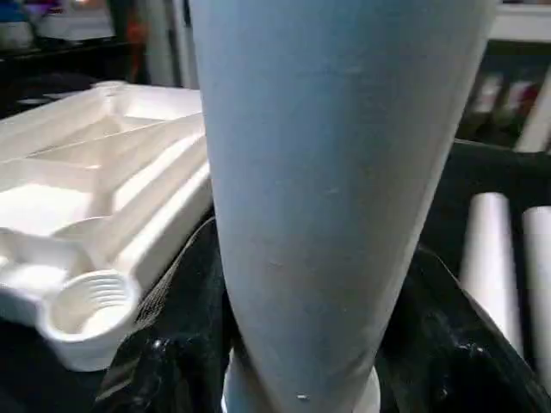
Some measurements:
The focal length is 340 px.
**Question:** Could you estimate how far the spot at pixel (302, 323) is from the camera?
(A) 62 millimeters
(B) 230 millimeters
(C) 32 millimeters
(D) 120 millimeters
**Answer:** (A) 62 millimeters

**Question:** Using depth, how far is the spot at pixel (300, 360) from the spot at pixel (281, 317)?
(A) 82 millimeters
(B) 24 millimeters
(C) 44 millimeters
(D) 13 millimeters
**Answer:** (D) 13 millimeters

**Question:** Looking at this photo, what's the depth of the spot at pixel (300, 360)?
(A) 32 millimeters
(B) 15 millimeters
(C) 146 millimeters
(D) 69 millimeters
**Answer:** (D) 69 millimeters

